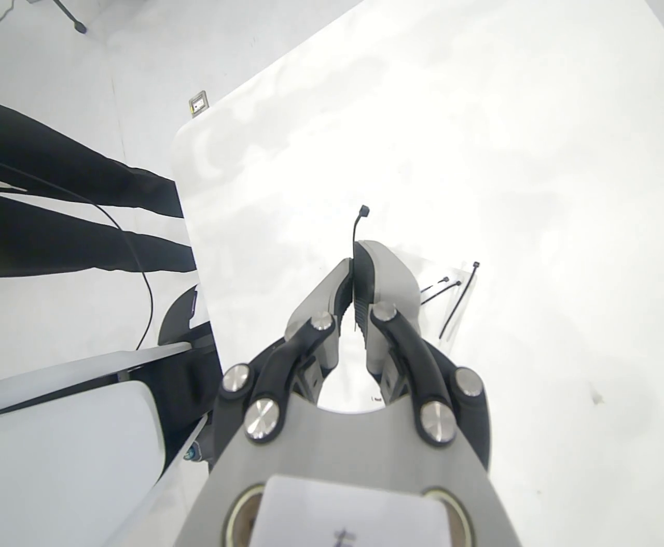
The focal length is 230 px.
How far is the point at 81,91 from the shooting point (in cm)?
165.4

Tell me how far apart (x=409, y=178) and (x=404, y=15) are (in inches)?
8.26

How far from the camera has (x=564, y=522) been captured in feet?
0.693

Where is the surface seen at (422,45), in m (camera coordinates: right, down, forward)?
(0.085, -0.257, 0.281)

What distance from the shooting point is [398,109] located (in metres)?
0.285

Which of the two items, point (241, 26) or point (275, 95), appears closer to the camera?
point (275, 95)

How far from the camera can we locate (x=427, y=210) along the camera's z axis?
0.874 ft

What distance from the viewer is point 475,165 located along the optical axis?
0.255 meters

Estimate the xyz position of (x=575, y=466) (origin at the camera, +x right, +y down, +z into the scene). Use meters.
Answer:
(0.207, 0.195, 0.212)

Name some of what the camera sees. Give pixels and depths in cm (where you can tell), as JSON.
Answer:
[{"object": "zip tie", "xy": [364, 211]}, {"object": "grey metal plate", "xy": [353, 450], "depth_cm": 5.4}]

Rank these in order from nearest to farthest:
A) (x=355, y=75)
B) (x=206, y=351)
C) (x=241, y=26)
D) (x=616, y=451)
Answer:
(x=616, y=451) → (x=355, y=75) → (x=206, y=351) → (x=241, y=26)

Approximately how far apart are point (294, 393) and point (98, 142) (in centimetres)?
241.6

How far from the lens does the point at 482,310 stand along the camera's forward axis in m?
0.243

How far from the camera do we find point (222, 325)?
0.335 meters

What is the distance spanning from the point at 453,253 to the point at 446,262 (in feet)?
0.042

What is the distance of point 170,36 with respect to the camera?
1.432m

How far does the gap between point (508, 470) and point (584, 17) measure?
46.6cm
